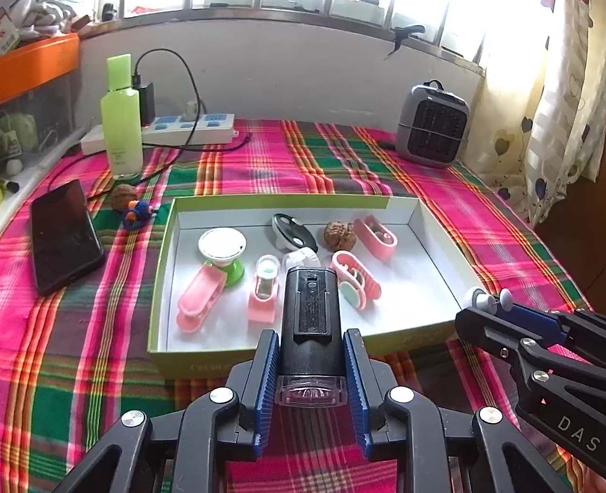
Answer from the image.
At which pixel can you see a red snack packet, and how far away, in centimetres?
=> I can't see the red snack packet here.
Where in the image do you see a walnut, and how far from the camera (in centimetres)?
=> 339,235, 24.6 cm
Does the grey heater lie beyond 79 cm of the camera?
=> no
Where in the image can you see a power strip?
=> 187,128
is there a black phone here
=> yes
